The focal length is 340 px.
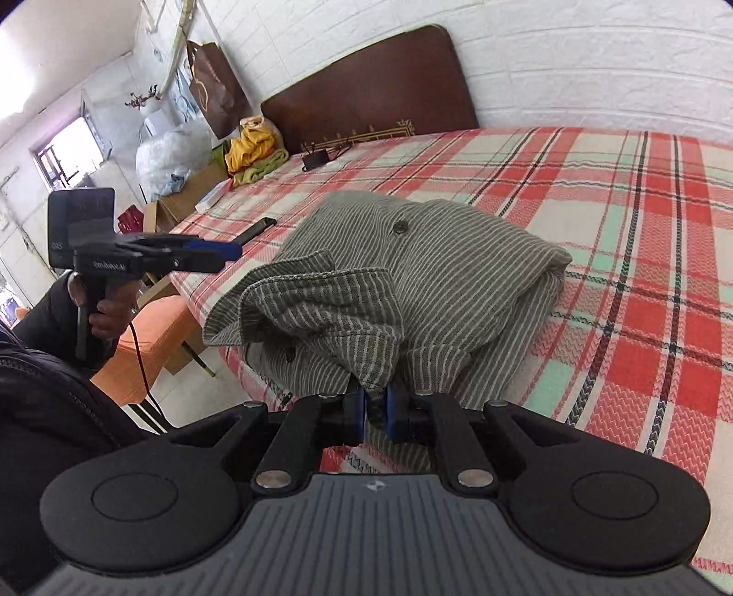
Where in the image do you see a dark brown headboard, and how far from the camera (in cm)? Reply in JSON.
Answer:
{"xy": [371, 96], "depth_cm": 75.2}

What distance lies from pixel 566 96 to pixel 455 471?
0.648 meters

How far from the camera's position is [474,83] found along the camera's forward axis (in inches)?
22.55

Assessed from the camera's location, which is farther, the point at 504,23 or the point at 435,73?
the point at 435,73

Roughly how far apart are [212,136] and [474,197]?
1517 millimetres

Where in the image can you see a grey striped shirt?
[412, 274]

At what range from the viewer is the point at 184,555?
0.035 metres

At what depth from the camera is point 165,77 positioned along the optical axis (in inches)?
56.66

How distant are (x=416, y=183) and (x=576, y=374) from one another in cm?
42.0

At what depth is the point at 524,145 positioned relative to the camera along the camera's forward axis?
0.477 meters

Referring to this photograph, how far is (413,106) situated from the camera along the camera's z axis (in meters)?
0.697

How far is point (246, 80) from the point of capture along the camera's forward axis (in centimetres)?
106.2

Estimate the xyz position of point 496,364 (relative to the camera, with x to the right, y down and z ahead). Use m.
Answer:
(0.063, 0.035, 0.170)

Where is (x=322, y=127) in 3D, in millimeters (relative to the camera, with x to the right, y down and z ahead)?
(-164, -525, 967)

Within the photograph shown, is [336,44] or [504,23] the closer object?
[504,23]

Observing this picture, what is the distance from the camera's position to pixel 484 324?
6.46 inches

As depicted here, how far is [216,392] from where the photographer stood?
129.6 centimetres

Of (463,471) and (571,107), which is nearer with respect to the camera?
(463,471)

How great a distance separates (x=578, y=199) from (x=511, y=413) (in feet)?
1.101
